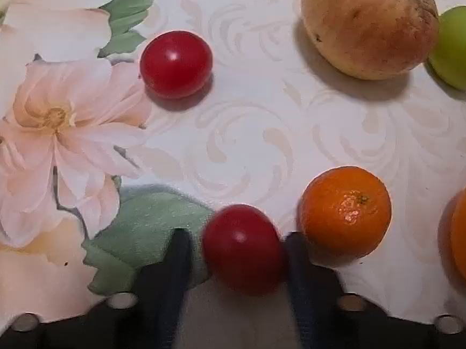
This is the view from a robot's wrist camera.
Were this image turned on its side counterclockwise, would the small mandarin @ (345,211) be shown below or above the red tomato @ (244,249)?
Above

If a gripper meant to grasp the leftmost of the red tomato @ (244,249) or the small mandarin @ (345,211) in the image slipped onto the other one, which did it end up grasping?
The small mandarin

